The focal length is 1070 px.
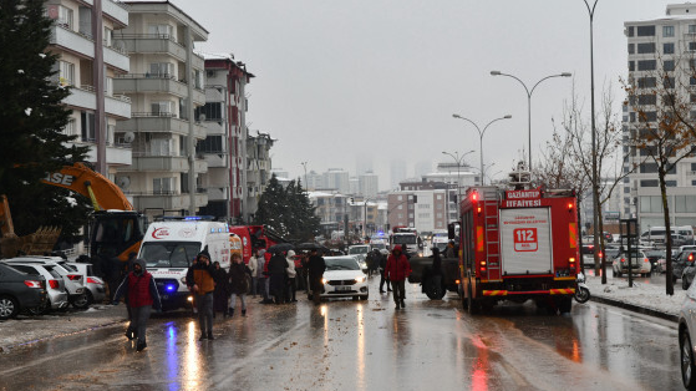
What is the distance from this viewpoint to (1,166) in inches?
1097

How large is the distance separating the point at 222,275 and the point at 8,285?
250 inches

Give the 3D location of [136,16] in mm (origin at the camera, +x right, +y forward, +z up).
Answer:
(-13685, 68774, 11552)

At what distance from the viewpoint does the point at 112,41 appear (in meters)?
64.8

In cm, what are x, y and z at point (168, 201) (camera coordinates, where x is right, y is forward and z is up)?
(-1151, 6834, -36)

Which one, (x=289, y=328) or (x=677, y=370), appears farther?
(x=289, y=328)

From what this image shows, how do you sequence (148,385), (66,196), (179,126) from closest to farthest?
(148,385)
(66,196)
(179,126)

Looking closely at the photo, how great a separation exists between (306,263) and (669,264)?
12.4 metres

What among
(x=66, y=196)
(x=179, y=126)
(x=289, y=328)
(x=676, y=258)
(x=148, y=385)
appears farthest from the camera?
(x=179, y=126)

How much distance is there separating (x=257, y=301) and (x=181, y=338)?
15.0 meters

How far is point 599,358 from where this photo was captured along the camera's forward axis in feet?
51.8

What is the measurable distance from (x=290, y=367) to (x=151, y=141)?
55.6 m

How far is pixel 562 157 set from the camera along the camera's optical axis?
55.5 meters

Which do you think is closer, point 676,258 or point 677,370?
point 677,370

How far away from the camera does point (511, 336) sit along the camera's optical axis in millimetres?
19632

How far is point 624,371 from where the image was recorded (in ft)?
45.9

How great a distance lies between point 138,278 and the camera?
1884 cm

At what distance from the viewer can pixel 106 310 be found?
102 ft

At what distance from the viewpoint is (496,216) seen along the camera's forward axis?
25493mm

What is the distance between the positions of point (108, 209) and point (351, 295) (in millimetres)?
9251

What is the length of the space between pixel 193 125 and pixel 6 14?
126 ft

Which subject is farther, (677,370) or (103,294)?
(103,294)

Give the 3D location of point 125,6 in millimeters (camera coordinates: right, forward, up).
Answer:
(-12699, 60603, 10749)
